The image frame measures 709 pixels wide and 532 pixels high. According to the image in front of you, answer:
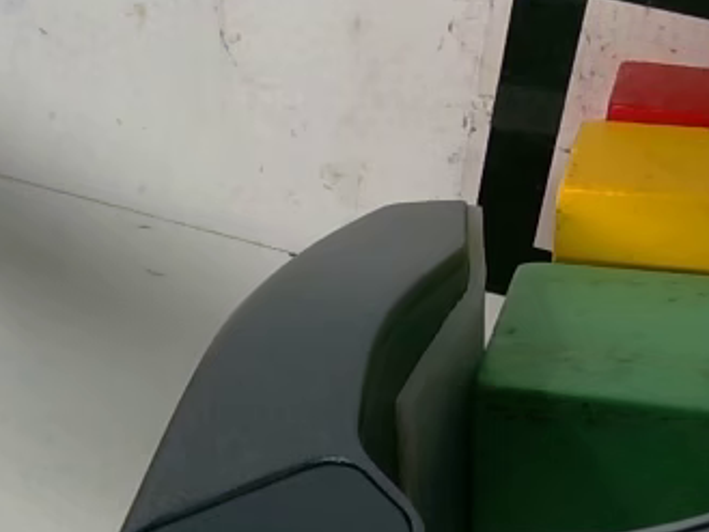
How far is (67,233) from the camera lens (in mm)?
295

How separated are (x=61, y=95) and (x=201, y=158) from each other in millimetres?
47

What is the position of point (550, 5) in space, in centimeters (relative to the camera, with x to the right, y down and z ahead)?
(4.9, -6.5, 20.8)

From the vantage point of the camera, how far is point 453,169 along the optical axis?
237 millimetres

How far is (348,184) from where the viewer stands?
0.25m

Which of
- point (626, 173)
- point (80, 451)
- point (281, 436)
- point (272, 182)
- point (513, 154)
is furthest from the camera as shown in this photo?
point (80, 451)

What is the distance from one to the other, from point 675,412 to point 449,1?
0.14m

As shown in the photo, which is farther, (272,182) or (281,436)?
(272,182)

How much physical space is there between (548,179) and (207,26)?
10.3 centimetres

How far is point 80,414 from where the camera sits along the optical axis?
1.097 ft

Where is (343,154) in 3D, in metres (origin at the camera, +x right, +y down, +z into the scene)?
(-0.002, -0.032, 0.246)

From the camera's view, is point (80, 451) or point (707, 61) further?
point (80, 451)

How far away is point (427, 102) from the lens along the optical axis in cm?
23.0

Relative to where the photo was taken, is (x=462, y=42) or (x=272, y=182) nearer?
(x=462, y=42)

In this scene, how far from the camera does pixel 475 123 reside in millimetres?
229

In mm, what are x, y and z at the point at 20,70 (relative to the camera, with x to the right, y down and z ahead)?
(-100, -59, 271)

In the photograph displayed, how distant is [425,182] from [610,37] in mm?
65

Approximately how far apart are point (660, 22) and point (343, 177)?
0.320 feet

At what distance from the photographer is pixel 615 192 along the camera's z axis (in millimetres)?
142

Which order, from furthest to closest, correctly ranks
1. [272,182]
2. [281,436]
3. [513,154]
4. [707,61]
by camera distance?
[272,182] → [513,154] → [707,61] → [281,436]

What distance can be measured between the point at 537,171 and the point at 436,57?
0.04 metres

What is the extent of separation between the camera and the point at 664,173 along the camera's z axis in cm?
14.8

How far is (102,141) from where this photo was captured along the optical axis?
0.894ft
